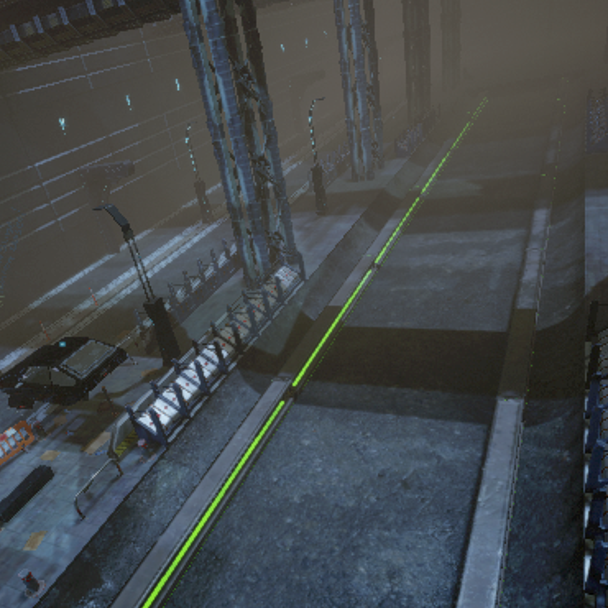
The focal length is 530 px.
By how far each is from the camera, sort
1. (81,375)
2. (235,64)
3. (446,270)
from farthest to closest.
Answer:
(446,270) > (235,64) > (81,375)

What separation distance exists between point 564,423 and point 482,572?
526cm

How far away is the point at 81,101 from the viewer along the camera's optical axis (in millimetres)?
30614

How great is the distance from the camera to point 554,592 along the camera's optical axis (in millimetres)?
9436

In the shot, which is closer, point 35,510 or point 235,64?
point 35,510

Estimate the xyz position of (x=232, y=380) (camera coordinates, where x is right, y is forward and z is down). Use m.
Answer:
(-2.43, 17.14, 2.59)

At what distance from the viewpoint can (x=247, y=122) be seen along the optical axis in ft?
73.5

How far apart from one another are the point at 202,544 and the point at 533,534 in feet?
24.4

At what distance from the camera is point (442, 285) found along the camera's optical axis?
2274cm

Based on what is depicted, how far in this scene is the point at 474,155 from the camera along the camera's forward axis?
131ft

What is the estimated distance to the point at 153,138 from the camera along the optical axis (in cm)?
3600

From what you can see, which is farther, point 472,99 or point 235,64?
point 472,99

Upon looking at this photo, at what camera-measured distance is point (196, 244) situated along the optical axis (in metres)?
30.4

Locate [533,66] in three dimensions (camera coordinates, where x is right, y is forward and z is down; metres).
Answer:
(23.21, 62.38, -23.77)

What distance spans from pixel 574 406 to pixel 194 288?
1532 centimetres

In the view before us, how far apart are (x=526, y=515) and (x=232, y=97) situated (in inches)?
629

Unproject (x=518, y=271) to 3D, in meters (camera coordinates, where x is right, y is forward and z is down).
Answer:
(8.45, 22.63, -1.06)

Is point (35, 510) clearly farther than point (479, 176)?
No

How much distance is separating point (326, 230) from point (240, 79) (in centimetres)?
970

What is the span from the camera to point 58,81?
29.2 meters

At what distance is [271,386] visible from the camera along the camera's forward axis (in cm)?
1662

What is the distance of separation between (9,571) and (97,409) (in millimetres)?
6206

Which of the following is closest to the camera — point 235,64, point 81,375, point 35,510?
point 35,510
